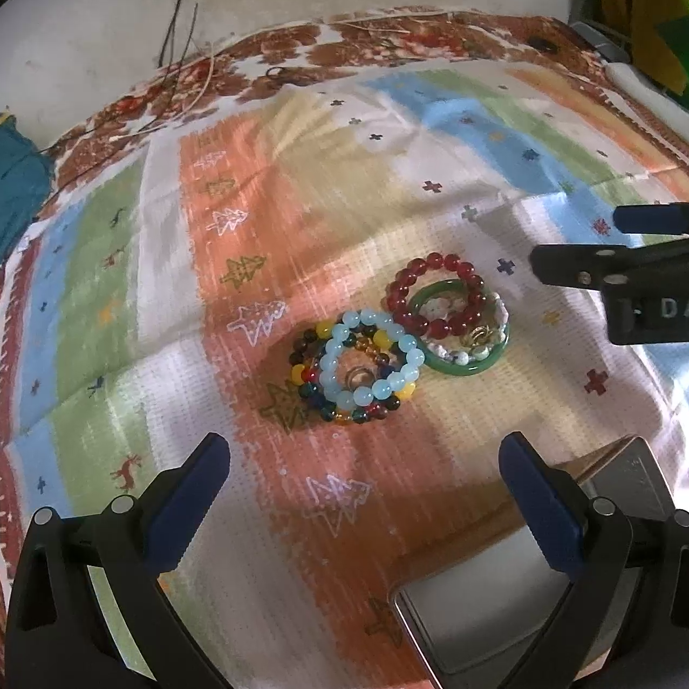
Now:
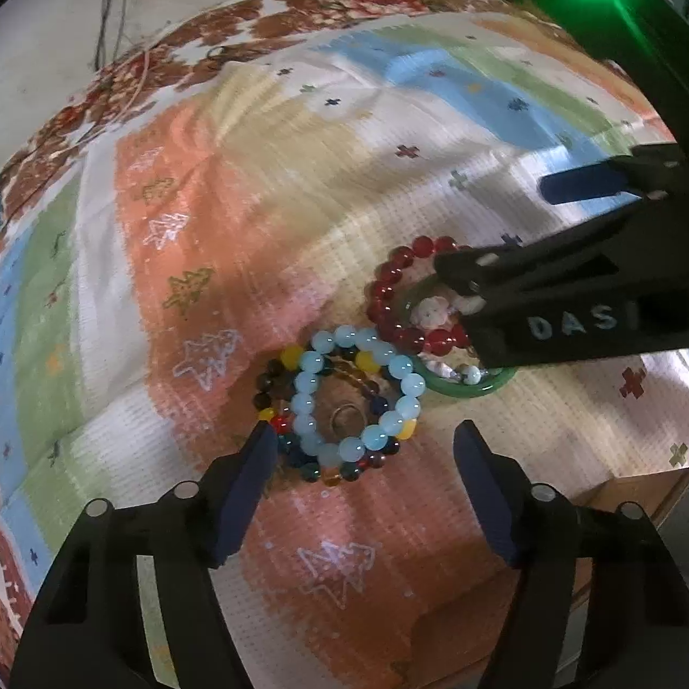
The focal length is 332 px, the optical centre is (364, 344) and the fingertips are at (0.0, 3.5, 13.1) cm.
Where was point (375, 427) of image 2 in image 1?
[383, 380]
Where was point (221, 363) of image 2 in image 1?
[268, 325]
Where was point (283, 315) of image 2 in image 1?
[322, 296]
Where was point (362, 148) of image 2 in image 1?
[396, 179]
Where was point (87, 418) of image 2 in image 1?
[136, 358]
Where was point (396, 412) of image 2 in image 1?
[400, 373]
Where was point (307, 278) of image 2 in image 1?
[344, 272]
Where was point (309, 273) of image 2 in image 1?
[346, 269]
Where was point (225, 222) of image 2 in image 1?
[279, 223]
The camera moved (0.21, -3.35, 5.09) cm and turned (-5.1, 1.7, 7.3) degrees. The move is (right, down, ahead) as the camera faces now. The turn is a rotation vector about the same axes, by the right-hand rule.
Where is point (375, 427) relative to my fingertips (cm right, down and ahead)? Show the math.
Match in image 1: (383, 380)
Lens distortion: small
Without the rotation = (383, 380) rotated by (5.1, -1.7, -7.3) degrees = (376, 348)
Parallax in y = 348 - 427 = -79 px
Pixels from centre = 348 - 344 = 4 px
Depth = (focal length × move down - pixels from centre × move ahead) / parallax = (332 × (-3.35) - 4 × 5.09) / (-79) = (-1112.2 - 20.36) / (-79) = -1132.56 / (-79) = 14.3 cm
Right of the camera = (x - centre x) × depth / focal length = (375 - 364) × 14.3 / 332 = 0.5 cm
Down from the camera = (y - centre y) × depth / focal length = (427 - 344) × 14.3 / 332 = 3.6 cm
From the fingertips = (right, down, depth) - fingertips = (0.5, 3.6, 14.3) - (0.0, 3.5, 13.1) = (0.5, 0.1, 1.2) cm
Between the fingers? maybe
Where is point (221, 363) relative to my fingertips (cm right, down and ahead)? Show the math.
Match in image 1: (268, 325)
Lens distortion: small
Without the rotation = (268, 325) rotated by (5.1, -1.7, -7.3) degrees = (253, 308)
Parallax in y = 308 - 363 = -55 px
Pixels from centre = 308 - 344 = -36 px
Depth = (focal length × move down - pixels from centre × move ahead) / parallax = (332 × (-3.35) - (-36) × 5.09) / (-55) = (-1112.2 - (-183.24)) / (-55) = -928.96 / (-55) = 16.9 cm
Right of the camera ≈ -7.8 cm
Down from the camera ≈ 1.0 cm
From the fingertips = (right, down, depth) - fingertips = (-7.8, 1.0, 16.9) - (0.0, 3.5, 13.1) = (-7.8, -2.5, 3.8) cm
Between the fingers? no
